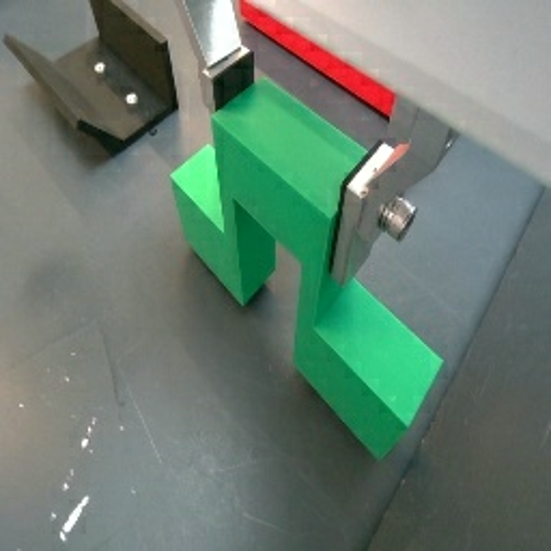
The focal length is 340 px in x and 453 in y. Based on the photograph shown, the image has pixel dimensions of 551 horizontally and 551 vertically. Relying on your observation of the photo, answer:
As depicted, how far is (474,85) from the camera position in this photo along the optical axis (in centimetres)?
6.1

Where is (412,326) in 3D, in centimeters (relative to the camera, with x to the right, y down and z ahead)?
(9.4, 2.5, 22.1)

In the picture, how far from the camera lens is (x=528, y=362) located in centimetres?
17.5

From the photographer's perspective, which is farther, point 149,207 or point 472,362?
point 149,207

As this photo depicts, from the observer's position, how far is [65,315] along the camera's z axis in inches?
8.62

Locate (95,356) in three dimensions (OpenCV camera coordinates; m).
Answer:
(-0.108, 0.038, 0.208)

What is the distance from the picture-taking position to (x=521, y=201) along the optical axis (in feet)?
0.877

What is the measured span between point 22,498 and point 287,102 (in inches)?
7.94

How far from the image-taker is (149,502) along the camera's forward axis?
0.576ft

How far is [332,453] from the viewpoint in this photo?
18.7 cm

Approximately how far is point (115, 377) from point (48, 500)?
0.182ft

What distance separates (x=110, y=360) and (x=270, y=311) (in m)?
0.102

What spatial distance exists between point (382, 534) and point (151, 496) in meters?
0.118

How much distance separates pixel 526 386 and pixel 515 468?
0.120ft

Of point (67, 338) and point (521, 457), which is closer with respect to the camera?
point (521, 457)

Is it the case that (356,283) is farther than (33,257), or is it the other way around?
(33,257)

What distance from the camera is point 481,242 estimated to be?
0.819 feet

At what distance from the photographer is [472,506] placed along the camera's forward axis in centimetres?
14.7

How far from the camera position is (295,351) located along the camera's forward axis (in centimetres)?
18.7

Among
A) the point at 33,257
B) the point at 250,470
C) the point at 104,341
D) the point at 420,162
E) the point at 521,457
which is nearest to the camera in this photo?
the point at 420,162

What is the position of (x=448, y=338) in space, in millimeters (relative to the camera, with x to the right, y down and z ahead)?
(117, 31, 217)

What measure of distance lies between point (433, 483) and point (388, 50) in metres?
0.157

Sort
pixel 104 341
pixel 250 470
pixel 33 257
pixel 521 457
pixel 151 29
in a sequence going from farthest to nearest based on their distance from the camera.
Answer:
pixel 151 29 → pixel 33 257 → pixel 104 341 → pixel 250 470 → pixel 521 457
